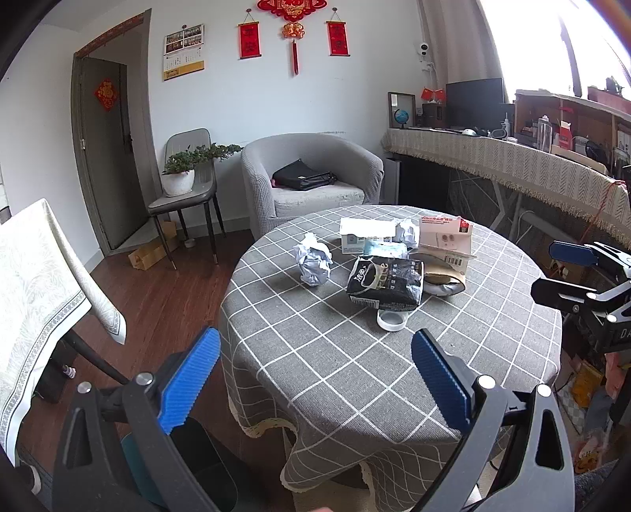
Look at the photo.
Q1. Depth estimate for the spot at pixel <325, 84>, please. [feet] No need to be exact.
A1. The distance from the camera to the spot at pixel <325, 84> is 5 feet.

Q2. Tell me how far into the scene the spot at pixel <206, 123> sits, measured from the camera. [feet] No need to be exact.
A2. The spot at pixel <206, 123> has a depth from the camera of 4 feet.

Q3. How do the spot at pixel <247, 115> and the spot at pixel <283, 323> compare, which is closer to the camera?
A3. Measured from the camera, the closer of the spot at pixel <247, 115> and the spot at pixel <283, 323> is the spot at pixel <283, 323>.

